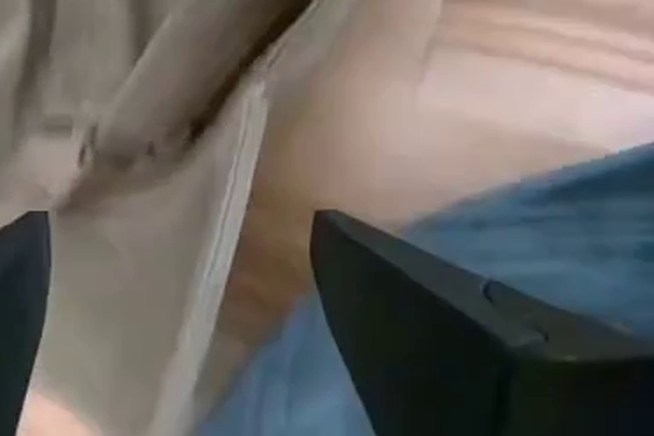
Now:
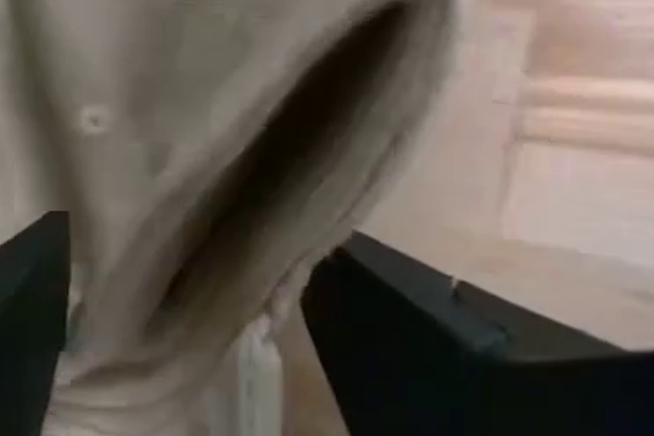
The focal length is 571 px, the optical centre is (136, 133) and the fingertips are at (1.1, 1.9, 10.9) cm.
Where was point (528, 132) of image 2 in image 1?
[442, 39]
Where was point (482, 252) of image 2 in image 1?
[405, 109]
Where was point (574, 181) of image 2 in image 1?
[470, 71]
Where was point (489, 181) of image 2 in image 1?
[415, 68]
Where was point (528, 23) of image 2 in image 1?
out of view
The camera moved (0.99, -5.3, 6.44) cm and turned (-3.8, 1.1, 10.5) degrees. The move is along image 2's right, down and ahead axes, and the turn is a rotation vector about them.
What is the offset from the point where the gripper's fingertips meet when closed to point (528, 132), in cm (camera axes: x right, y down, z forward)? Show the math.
Same point in image 1: (442, 39)
Lens distortion: small
With the camera's turn undone = (442, 39) rotated by (3.8, -1.1, -10.5) degrees = (407, -53)
Disparity in y = -53 - 132 = -185 px
Pixels from centre = -53 - 133 = -186 px
Depth = (focal length × move down - pixels from centre × move ahead) / disparity = (571 × (-5.3) - (-186) × 6.44) / (-185) = (-3026.3 - (-1197.84)) / (-185) = -1828.46 / (-185) = 9.9 cm
Right of the camera = (x - centre x) × depth / focal length = (528 - 136) × 9.9 / 571 = 6.8 cm
Down from the camera = (y - centre y) × depth / focal length = (132 - 133) × 9.9 / 571 = 0.0 cm
Offset = (right, down, depth) - fingertips = (6.8, 0.0, 9.9) - (1.1, 1.9, 10.9) = (5.7, -1.9, -1.0) cm
Between the fingers? no
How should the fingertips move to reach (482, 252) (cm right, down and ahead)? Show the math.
Same point in image 1: (405, 109)
Lens distortion: small
With the camera's turn undone = (405, 109) rotated by (3.8, -1.1, -10.5) degrees = (382, 24)
Disparity in y = 24 - 252 = -228 px
Pixels from centre = 24 - 133 = -109 px
Depth = (focal length × move down - pixels from centre × move ahead) / disparity = (571 × (-5.3) - (-109) × 6.44) / (-228) = (-3026.3 - (-701.96)) / (-228) = -2324.34 / (-228) = 10.2 cm
Right of the camera = (x - centre x) × depth / focal length = (482 - 136) × 10.2 / 571 = 6.2 cm
Down from the camera = (y - centre y) × depth / focal length = (252 - 133) × 10.2 / 571 = 2.1 cm
Offset = (right, down, depth) - fingertips = (6.2, 2.1, 10.2) - (1.1, 1.9, 10.9) = (5.1, 0.2, -0.7) cm
Between the fingers? no
